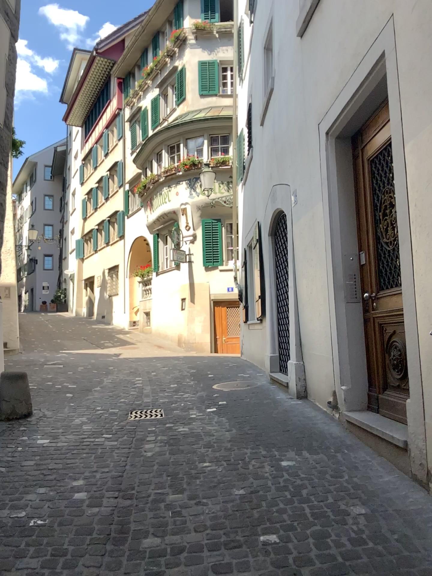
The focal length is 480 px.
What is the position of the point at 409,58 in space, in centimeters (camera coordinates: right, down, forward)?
(117, -138, 291)

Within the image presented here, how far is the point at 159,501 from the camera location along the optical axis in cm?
293

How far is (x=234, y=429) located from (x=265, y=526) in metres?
1.91

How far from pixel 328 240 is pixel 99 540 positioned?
3.22m

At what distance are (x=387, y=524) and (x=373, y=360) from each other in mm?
1787

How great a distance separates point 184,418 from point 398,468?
229cm

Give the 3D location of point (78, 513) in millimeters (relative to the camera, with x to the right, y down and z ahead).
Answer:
(-805, 1320, 2795)

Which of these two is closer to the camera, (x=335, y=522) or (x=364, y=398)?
(x=335, y=522)

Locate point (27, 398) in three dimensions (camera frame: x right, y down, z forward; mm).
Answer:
(-1936, 1141, 4891)

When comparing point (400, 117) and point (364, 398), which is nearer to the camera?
point (400, 117)

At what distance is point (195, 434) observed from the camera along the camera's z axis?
4.35m

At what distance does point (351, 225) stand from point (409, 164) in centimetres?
167

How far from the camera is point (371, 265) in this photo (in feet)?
13.6

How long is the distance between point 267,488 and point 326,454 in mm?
745

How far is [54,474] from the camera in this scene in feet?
11.0

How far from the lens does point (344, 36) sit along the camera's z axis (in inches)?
160

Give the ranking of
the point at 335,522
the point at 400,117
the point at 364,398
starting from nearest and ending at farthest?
the point at 335,522, the point at 400,117, the point at 364,398

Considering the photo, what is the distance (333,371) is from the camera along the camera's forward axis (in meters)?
4.64

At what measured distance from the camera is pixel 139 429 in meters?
4.52

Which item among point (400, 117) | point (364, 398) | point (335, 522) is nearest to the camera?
point (335, 522)

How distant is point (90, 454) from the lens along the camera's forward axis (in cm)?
380

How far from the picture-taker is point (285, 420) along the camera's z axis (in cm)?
463
